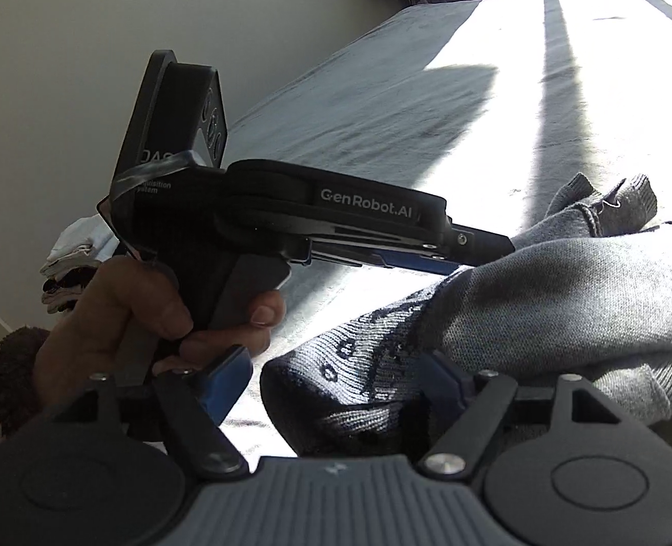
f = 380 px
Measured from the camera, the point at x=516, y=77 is 50.9 cm away.
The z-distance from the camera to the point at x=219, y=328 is 17.4 cm.
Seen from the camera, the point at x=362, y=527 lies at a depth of 4.5 cm.
